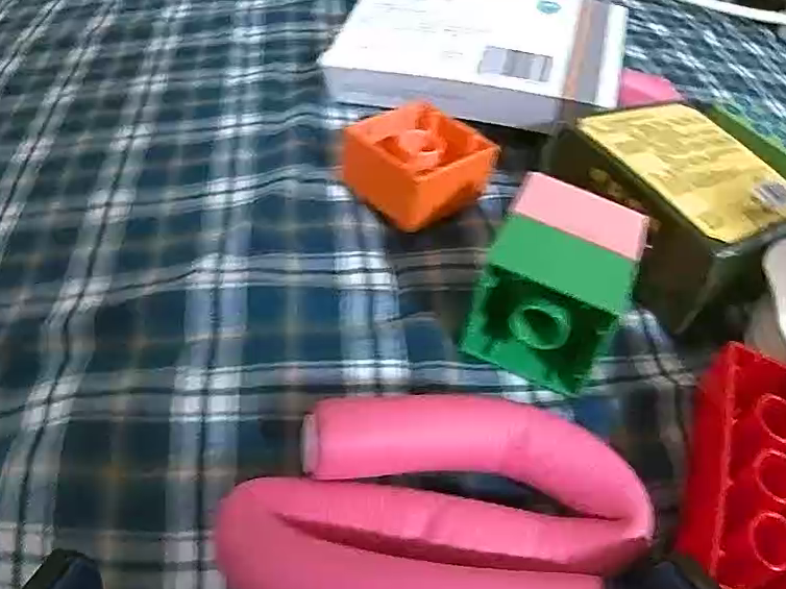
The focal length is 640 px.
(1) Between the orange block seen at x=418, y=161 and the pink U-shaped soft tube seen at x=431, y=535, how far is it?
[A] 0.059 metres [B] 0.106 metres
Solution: B
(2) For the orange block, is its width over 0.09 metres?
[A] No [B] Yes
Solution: A
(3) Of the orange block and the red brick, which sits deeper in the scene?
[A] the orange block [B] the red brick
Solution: A
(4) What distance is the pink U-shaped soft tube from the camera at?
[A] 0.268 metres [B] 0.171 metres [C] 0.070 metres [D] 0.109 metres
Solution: D
